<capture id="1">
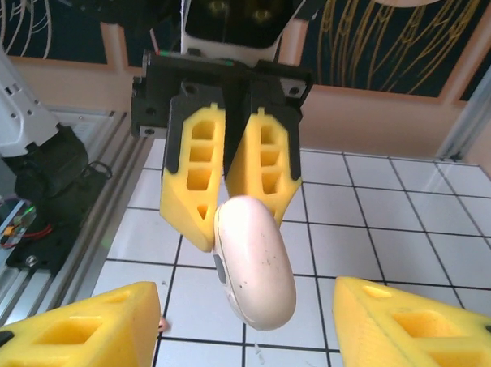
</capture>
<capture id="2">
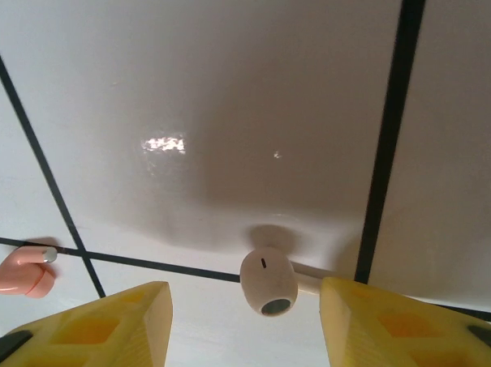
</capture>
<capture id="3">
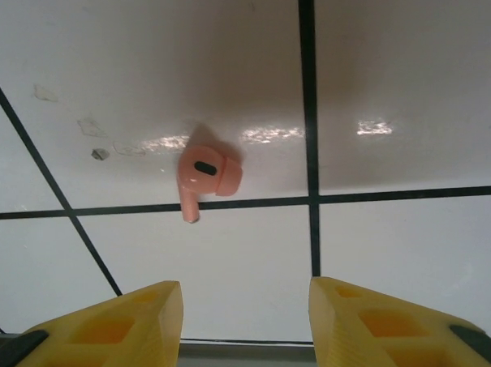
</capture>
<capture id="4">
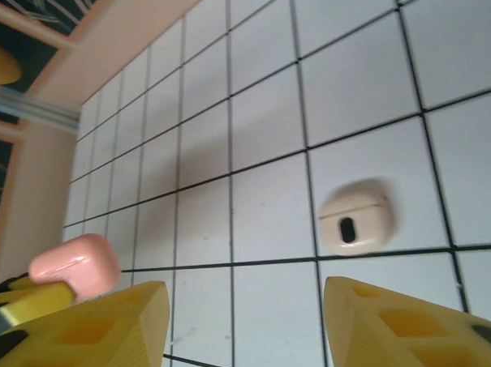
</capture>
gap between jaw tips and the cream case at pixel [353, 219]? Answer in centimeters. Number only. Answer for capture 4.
16.2
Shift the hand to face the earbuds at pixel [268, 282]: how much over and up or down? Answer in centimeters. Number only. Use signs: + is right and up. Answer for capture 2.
(0.6, 0.9)
